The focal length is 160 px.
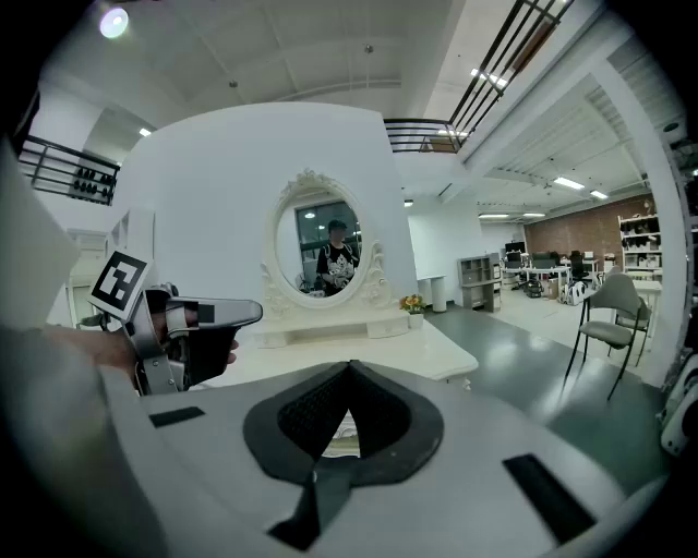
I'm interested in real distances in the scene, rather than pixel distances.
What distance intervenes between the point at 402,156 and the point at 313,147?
252.8 centimetres

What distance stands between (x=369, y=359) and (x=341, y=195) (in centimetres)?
78.5

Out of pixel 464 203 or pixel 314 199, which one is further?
pixel 464 203

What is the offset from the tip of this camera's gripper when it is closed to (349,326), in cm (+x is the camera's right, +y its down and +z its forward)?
(1.1, 19.0, 70.6)

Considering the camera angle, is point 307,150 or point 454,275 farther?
point 454,275

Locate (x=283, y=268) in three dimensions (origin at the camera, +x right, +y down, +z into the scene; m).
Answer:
(-0.377, -0.056, 0.909)

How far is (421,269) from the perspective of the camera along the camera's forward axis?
370.8cm

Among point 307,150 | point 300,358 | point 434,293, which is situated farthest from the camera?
point 434,293

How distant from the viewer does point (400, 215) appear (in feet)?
2.73

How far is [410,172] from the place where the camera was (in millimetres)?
2673

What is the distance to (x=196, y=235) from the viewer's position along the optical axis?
0.88 metres

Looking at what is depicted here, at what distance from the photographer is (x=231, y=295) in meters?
0.88

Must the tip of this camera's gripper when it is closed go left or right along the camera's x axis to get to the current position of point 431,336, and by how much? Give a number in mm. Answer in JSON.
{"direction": "right", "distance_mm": 351}

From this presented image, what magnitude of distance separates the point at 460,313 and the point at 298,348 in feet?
11.81

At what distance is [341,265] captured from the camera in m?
0.90

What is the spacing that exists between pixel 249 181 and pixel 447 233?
4156mm

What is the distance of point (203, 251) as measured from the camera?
2.880 feet

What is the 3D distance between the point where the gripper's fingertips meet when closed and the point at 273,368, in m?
0.59

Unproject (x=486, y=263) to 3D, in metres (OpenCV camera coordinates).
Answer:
(3.631, -0.398, 3.589)

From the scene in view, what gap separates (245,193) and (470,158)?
11.089 ft

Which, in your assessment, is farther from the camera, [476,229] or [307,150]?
[476,229]

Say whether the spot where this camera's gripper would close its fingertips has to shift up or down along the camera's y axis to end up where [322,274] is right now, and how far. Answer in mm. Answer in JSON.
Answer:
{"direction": "up", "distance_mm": 77}

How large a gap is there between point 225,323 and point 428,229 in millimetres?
4249

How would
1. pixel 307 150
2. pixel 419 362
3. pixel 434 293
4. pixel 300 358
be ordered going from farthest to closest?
1. pixel 434 293
2. pixel 307 150
3. pixel 300 358
4. pixel 419 362

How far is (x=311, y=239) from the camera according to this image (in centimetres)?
92.8

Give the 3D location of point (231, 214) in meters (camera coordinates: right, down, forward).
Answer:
(-0.729, -0.401, 0.866)

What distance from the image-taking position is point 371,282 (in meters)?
0.82
